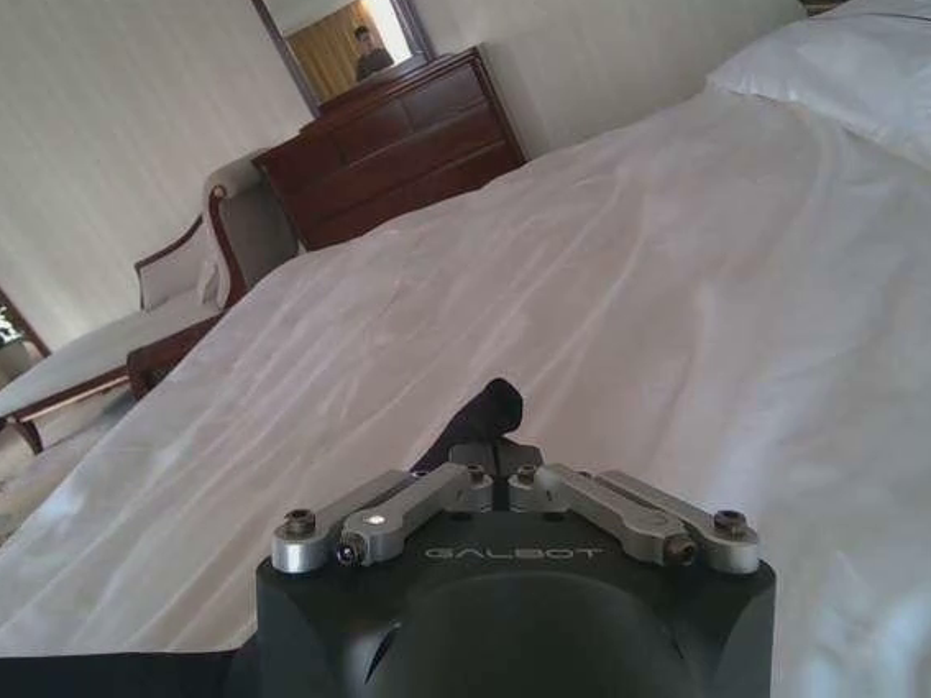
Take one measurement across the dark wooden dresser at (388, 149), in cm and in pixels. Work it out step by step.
Actual span ≈ 113.3 cm
Edge pixels: (277, 194), (499, 105)
Span in the image = √((499 - 277)² + (194 - 105)²) = 239 px
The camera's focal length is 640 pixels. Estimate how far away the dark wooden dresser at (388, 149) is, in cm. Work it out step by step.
Depth = focal length × actual span / span in the image = 640 × 113.3 / 239 = 303.4 cm
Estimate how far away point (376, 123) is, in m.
2.91
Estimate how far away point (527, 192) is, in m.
1.17
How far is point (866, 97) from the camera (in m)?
0.77
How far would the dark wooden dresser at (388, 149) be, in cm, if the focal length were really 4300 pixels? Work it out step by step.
Depth = focal length × actual span / span in the image = 4300 × 113.3 / 239 = 2038.5 cm
